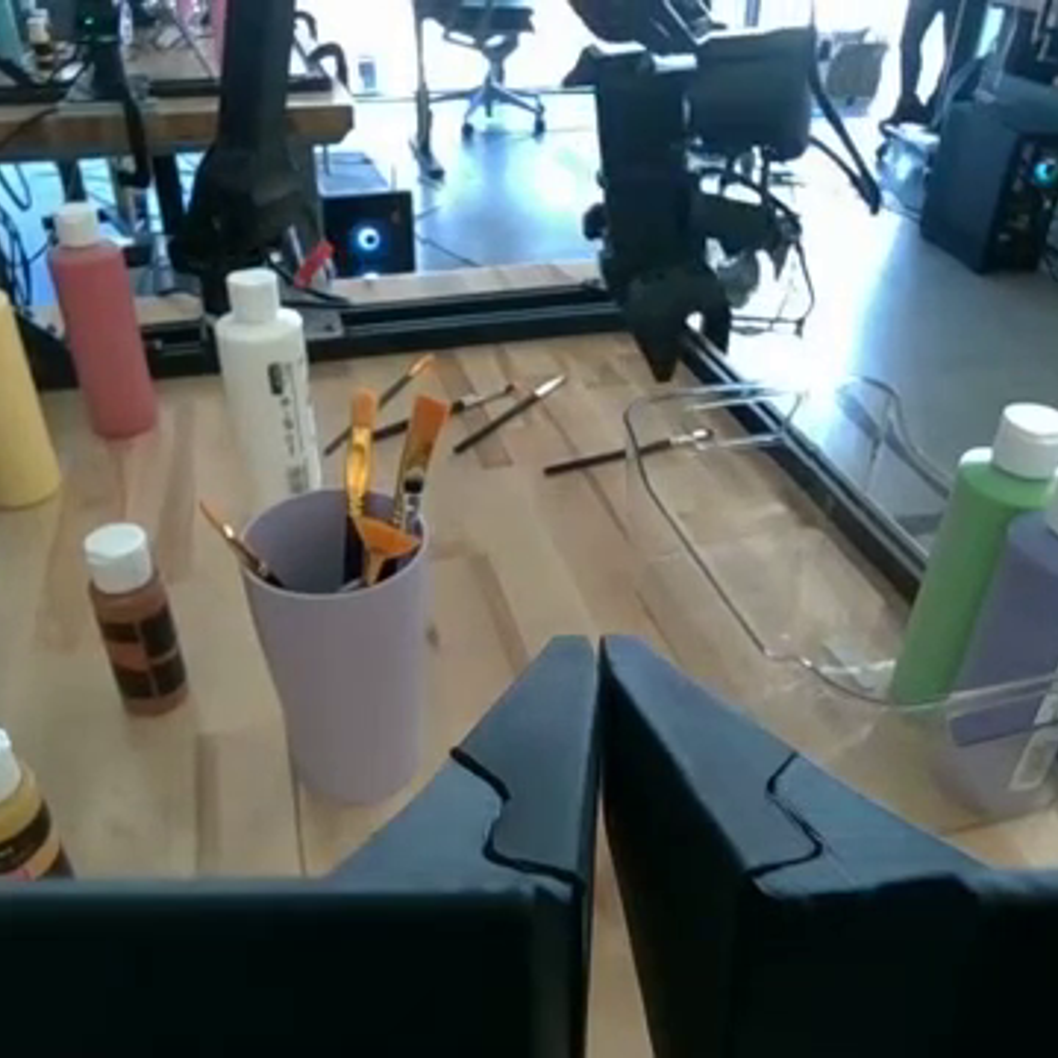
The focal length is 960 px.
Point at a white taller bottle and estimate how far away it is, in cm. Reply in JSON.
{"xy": [257, 333], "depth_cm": 52.7}
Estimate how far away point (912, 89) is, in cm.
393.9
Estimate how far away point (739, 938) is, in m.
0.06
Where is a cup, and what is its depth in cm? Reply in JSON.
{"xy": [342, 636], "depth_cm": 37.8}
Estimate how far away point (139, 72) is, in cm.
162.2
